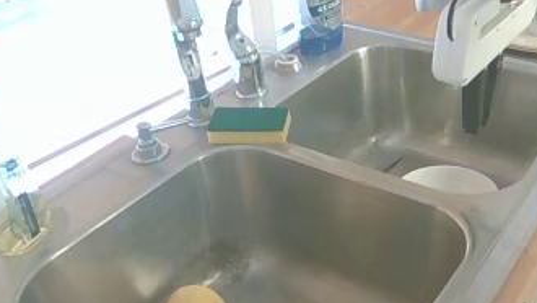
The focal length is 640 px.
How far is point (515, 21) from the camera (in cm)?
70.4
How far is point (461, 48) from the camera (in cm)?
60.6
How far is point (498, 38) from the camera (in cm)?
67.4
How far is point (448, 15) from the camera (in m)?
0.592
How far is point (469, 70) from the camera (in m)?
0.629
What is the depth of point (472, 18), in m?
0.597
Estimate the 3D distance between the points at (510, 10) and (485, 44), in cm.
6.8
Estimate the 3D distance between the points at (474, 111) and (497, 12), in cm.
11.8
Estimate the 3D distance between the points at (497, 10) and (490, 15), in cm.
1.6
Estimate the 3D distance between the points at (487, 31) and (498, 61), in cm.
8.8
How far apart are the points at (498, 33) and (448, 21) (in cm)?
9.6
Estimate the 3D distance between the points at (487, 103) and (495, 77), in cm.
3.6
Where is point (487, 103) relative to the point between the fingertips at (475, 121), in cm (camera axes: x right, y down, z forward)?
1.3, -2.1, -0.4
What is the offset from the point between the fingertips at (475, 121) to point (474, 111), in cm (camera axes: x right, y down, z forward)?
-0.8, -0.9, -3.6
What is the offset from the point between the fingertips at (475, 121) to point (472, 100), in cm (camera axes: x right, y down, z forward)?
-1.1, -2.1, -4.5
